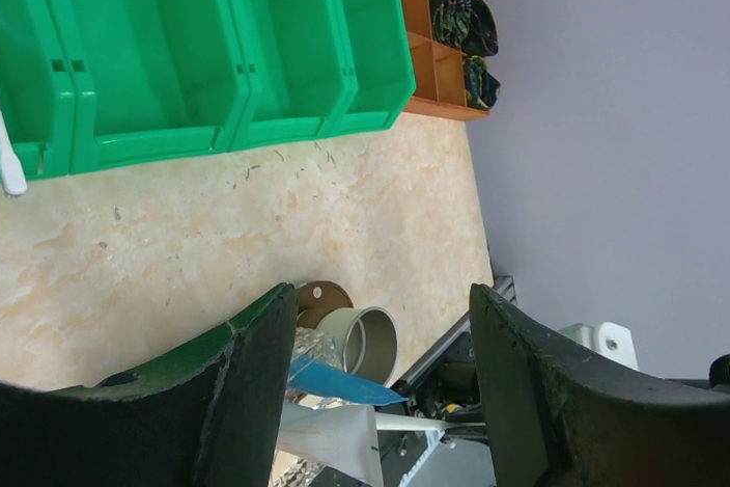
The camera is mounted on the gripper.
Centering the tool tip on the green bin seen at (149, 41) calls for a sideways translation of 19.0 cm left.
Straight-line range from the fingertips to the white toothbrush seen at (16, 178): 23.4 cm.
The forward offset of the green bin seen at (149, 41) from the gripper's fingertips along the approach axis is 27.3 cm.
